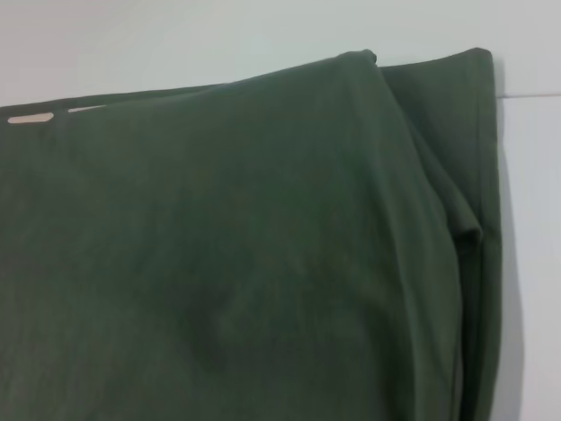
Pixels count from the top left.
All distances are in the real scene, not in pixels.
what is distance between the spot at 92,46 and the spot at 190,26 Around 8.5 cm, point to point.
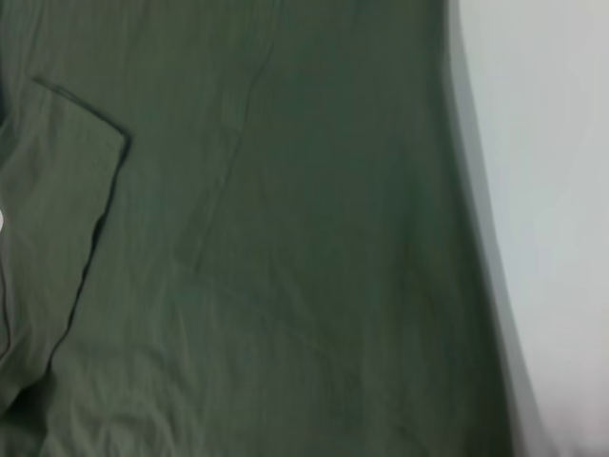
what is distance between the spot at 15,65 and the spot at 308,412 Around 45.2 cm, point to point.
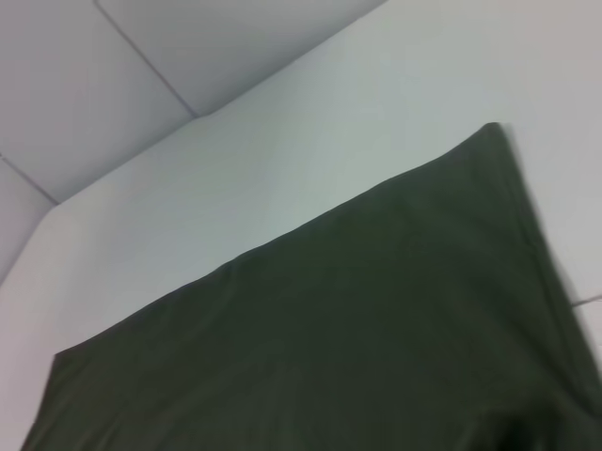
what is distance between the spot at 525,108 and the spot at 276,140 Around 32.2 cm, point to point.
